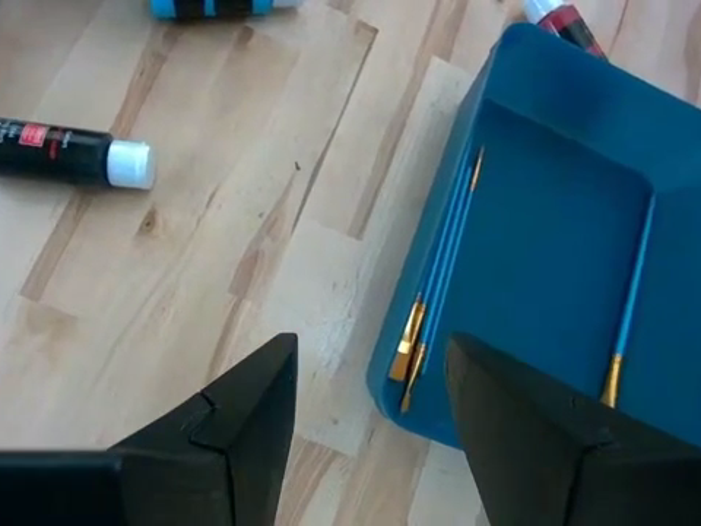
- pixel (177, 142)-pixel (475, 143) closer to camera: Pixel (177, 142)
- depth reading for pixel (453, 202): 33.1 cm
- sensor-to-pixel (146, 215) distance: 28.7 cm
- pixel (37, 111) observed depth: 28.4 cm
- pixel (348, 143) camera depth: 32.6 cm
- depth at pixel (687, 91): 40.3 cm
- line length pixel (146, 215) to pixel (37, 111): 9.4 cm
